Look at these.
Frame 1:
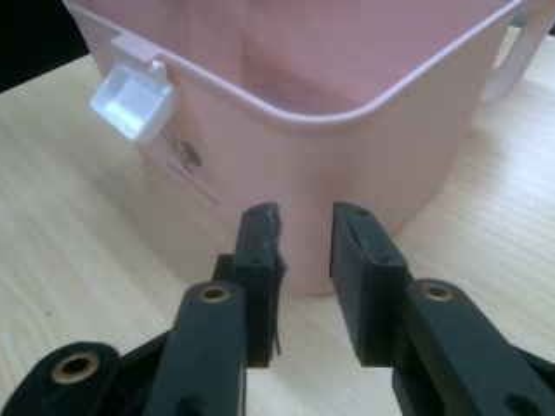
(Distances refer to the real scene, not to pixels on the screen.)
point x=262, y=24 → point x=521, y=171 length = 235 millimeters
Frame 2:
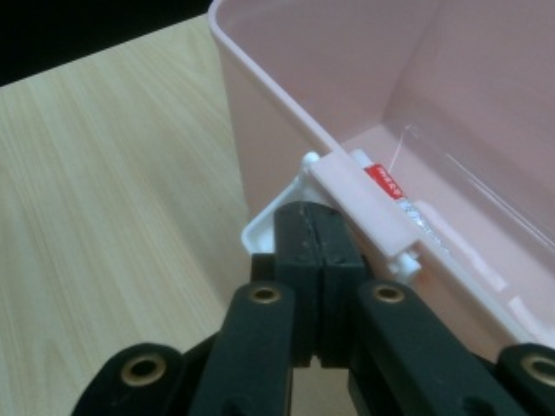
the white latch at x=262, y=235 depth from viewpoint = 95 millimeters
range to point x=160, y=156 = 267 millimeters
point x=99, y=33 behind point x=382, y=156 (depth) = 110 millimeters
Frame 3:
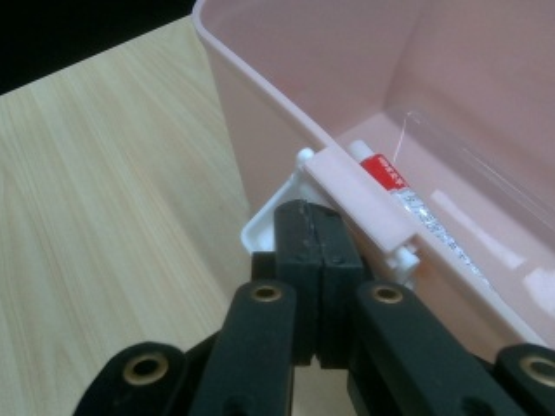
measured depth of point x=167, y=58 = 325 millimeters
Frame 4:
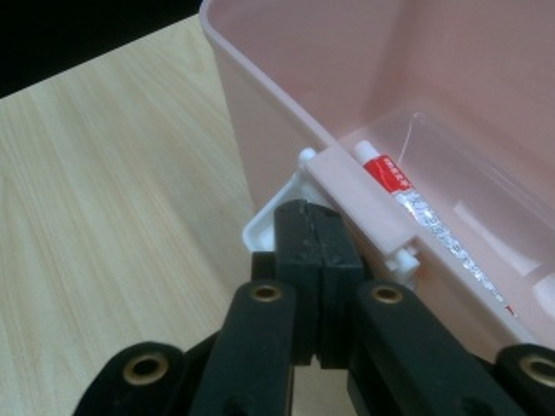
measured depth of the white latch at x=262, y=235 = 95 millimeters
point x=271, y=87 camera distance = 93 millimeters
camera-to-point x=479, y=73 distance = 223 millimeters
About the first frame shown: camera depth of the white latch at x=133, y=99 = 176 millimeters
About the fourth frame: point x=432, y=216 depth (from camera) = 216 millimeters
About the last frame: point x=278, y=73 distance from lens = 190 millimeters
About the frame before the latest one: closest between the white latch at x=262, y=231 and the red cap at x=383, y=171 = The white latch
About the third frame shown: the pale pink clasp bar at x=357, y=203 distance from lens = 85 millimeters
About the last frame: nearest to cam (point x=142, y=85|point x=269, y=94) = Point x=269, y=94
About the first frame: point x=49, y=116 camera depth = 362 millimeters
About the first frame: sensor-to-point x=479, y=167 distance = 280 millimeters
